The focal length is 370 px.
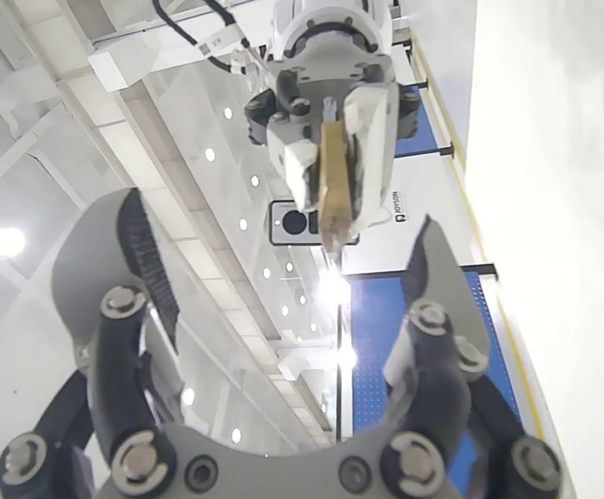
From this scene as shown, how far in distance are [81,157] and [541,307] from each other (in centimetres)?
375.0

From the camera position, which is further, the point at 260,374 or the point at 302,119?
the point at 260,374

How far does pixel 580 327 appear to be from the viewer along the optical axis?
1.243 feet

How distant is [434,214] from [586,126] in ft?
9.515

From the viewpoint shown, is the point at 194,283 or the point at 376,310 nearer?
the point at 376,310

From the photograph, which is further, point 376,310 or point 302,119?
point 376,310

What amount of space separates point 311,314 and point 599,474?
538.6cm

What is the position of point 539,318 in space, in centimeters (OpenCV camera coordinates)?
(30.8, 9.0, 48.0)

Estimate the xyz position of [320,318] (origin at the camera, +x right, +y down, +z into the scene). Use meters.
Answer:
(0.274, 1.037, 5.661)

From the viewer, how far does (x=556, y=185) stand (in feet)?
1.277

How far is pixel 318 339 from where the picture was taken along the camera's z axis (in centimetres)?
567.9

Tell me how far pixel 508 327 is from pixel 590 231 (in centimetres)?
235.1

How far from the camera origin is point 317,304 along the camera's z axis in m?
5.639

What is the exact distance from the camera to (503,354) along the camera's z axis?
2.285 metres

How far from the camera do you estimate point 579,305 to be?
0.376 m

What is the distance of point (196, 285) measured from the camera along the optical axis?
15.838ft

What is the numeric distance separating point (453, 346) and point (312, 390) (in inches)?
241.91

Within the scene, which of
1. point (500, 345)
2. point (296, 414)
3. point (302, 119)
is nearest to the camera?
point (302, 119)

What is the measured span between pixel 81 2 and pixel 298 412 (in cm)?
608.3

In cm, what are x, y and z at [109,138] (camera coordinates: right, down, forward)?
(-195.0, -111.8, 350.2)

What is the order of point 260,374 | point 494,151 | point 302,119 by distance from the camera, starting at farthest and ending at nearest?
1. point 260,374
2. point 494,151
3. point 302,119

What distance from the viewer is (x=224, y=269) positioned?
16.932 feet

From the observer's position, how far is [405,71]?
467.3 cm
